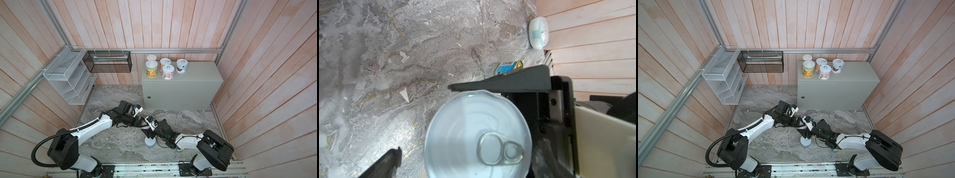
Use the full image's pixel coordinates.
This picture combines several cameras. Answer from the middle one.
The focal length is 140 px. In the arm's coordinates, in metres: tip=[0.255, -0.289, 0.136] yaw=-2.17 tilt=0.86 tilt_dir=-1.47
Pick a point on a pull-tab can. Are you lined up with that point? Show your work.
Pull-tab can: at (476, 141)
Where the gripper would land if lowered straight down: (463, 155)
Offset right in the image ≈ 0.007 m
Offset up in the image ≈ 0.009 m
Image right, in the arm's axes = (cos(yaw), sin(yaw)) = (cos(-2.17), sin(-2.17)) = (-0.564, -0.826)
Image up, in the arm's axes = (-sin(yaw), cos(yaw)) = (0.826, -0.564)
Move = offset right × image right + offset up × image up = 0.007 × (-0.564, -0.826) + 0.009 × (0.826, -0.564) = (0.003, -0.011) m
Goal = tip + move = (0.255, -0.289) + (0.003, -0.011) = (0.258, -0.300) m
Distance to move = √(0.003² + (-0.011)²) = 0.011 m
Lined up (within 0.02 m)? 0.011 < 0.02, so yes
